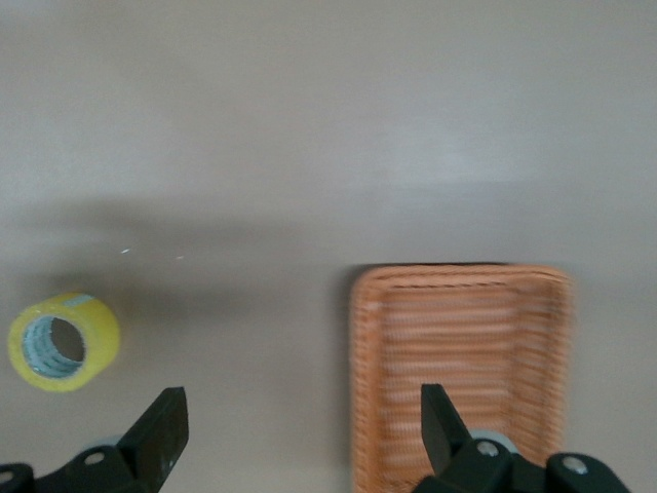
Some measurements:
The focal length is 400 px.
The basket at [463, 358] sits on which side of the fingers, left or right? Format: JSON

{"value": "right"}

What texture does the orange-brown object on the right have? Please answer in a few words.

A woven, wicker-like texture

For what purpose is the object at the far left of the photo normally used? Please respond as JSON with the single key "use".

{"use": "sticking or sealing things together"}

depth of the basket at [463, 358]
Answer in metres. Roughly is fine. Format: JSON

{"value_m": 0.51}

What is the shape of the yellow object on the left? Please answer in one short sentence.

The yellow object is a ring with a round hole through its centre.

